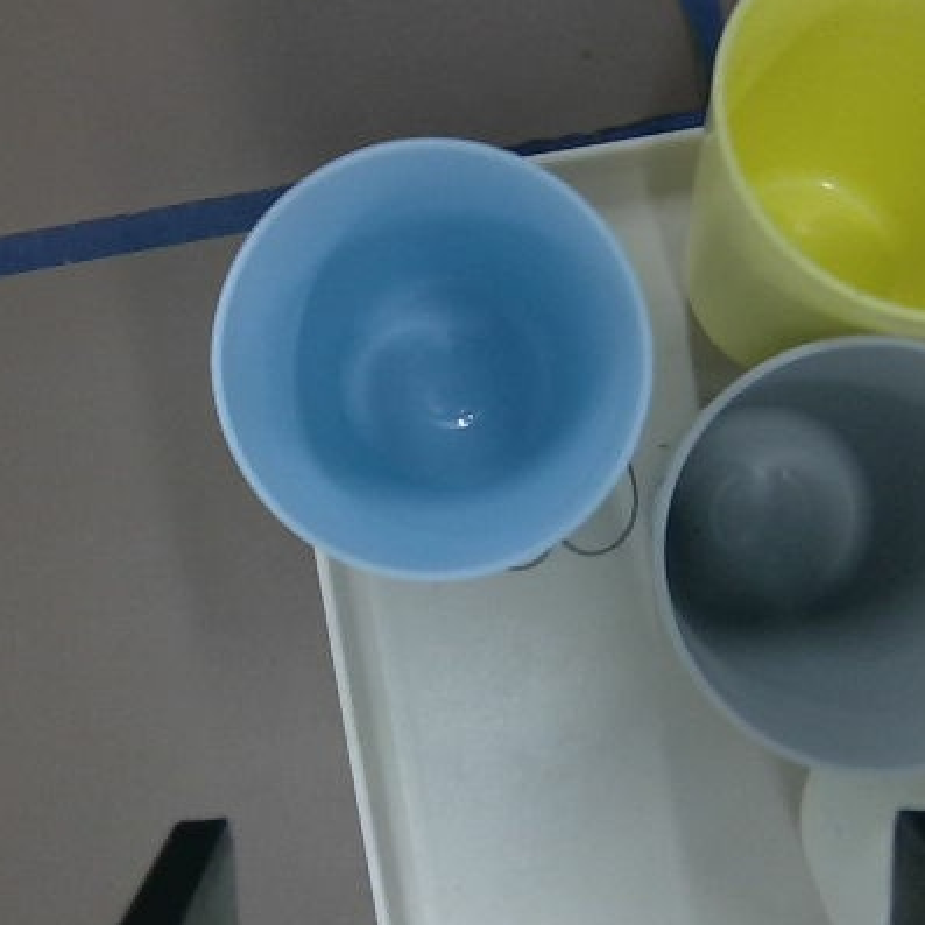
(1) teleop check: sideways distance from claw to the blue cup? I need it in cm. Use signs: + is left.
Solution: +2.3
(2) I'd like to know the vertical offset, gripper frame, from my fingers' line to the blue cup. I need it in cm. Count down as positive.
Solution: -6.8
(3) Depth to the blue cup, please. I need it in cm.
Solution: 26.3
